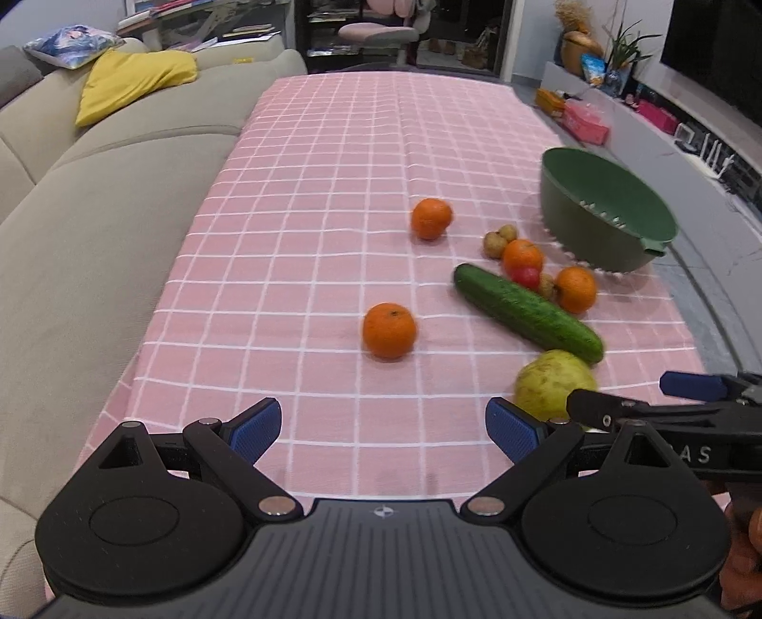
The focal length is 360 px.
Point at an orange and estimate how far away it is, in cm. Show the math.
Location: (389, 330)
Edge pixels: (390, 302), (390, 360)
Apparent size = 360 - 302 = 58 px
Physical size ~ 4.5 cm
Distance = focal length * physical size / apparent size = 360 * 4.5 / 58 = 27.9 cm
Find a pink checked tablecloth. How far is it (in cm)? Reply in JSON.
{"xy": [310, 238], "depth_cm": 37.8}
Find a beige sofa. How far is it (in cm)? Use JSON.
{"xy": [95, 214], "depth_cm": 41.0}
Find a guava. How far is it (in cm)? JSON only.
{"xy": [552, 383], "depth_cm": 21.9}
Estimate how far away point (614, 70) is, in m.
1.528
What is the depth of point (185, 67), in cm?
80.9
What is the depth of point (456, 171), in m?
0.485
